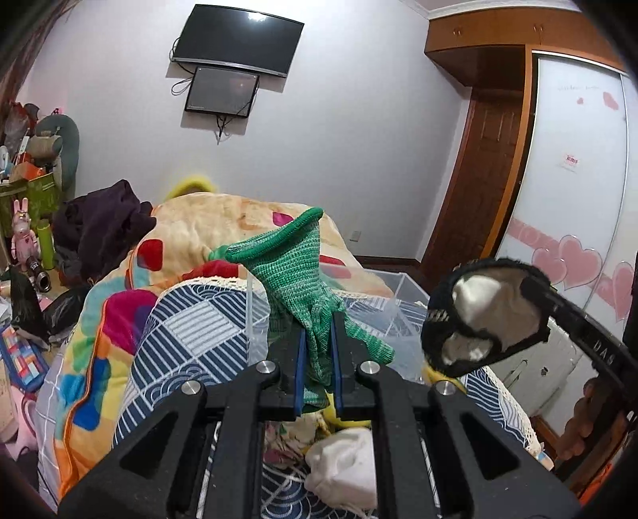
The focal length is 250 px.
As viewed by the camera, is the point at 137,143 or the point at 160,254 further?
the point at 137,143

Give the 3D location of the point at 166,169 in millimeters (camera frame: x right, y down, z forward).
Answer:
(-934, -538, 1210)

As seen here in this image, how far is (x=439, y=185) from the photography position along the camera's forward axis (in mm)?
2131

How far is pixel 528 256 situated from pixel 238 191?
1753 mm

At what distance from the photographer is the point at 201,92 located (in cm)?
102.4

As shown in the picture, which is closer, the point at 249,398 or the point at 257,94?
the point at 249,398

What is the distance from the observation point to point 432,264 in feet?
7.374

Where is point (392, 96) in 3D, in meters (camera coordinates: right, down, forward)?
(0.565, -1.252, 1.533)

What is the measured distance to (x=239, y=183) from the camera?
4.766ft

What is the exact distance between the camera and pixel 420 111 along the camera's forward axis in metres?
1.675

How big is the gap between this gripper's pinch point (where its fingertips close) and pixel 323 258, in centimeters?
58.8

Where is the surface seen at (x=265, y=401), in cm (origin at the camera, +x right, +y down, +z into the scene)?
(-1.7, 4.4, 6.6)

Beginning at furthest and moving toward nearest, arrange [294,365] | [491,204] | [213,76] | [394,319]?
[491,204] → [213,76] → [394,319] → [294,365]

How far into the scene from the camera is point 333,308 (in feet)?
0.392

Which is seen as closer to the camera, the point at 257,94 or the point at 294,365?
the point at 294,365

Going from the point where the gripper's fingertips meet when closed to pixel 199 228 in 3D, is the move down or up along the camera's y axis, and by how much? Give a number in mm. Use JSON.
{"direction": "up", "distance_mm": 124}

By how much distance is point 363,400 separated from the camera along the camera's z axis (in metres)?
0.067

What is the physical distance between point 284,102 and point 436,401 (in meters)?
1.632

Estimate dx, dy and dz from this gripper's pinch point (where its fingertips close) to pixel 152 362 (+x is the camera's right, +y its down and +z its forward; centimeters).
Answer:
(-16.9, 7.0, 5.9)

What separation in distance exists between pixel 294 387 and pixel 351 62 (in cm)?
188.5

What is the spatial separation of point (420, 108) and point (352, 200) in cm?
103.5

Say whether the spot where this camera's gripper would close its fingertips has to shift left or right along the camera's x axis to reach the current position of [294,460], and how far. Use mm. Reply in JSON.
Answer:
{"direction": "left", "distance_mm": 19}

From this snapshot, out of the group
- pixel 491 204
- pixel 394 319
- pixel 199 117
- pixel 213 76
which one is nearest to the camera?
pixel 394 319

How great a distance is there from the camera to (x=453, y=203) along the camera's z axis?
6.637ft

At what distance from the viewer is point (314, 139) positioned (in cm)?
150.3

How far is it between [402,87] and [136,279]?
2.070 metres

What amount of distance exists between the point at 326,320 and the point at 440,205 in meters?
2.435
